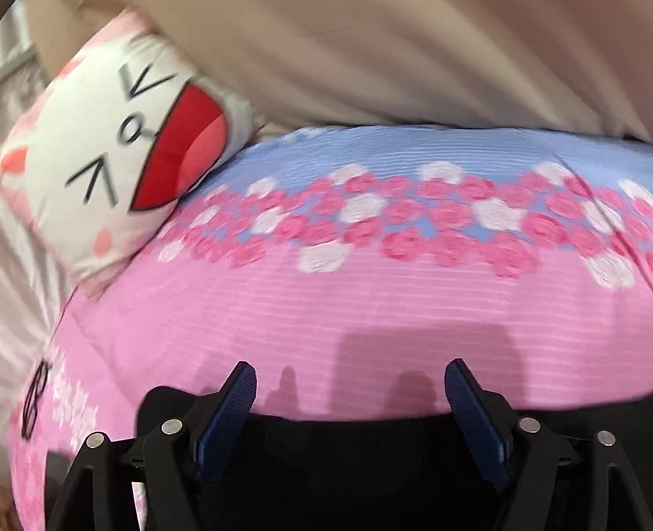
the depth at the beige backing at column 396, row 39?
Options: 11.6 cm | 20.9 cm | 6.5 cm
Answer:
20.9 cm
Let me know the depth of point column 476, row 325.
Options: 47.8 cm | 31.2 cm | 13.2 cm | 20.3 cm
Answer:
13.2 cm
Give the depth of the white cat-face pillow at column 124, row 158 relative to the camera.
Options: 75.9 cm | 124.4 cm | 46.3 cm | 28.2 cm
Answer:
28.2 cm
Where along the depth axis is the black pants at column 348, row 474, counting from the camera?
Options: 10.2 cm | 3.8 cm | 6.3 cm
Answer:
10.2 cm
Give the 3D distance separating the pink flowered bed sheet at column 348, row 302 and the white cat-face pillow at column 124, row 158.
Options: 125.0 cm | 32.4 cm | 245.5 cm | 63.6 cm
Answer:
32.4 cm
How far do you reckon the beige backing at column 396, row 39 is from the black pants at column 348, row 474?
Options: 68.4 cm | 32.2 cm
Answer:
32.2 cm
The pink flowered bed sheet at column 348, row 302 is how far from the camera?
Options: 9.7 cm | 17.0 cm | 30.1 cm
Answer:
17.0 cm
